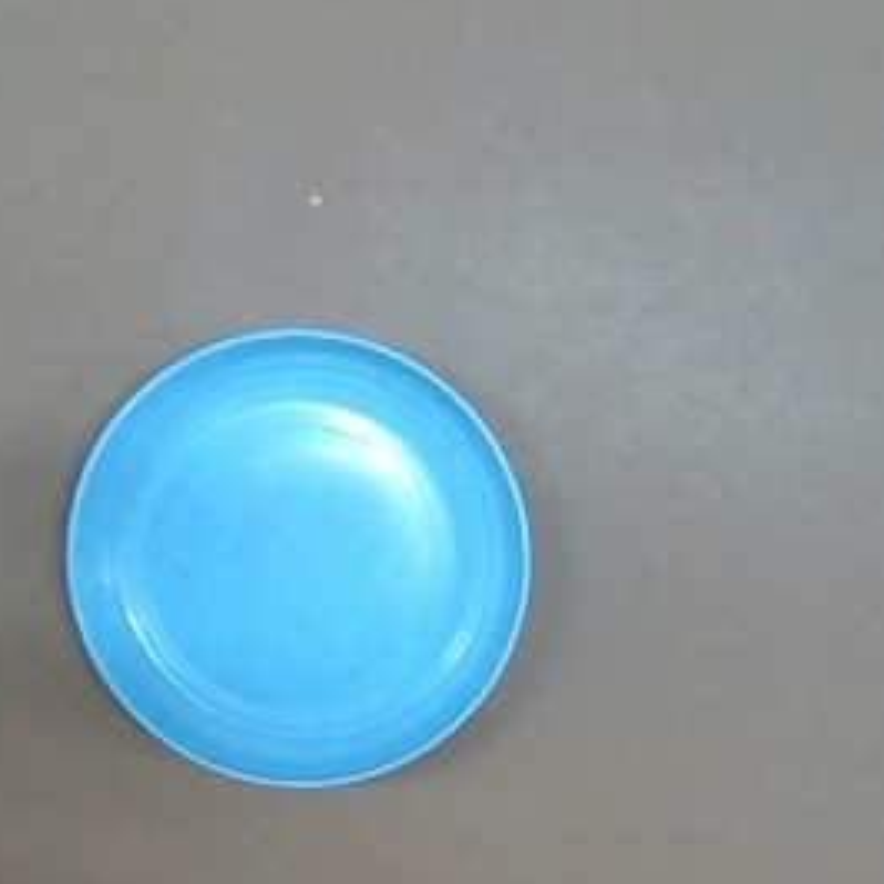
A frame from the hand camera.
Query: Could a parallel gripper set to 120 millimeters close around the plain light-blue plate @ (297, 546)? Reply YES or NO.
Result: NO.
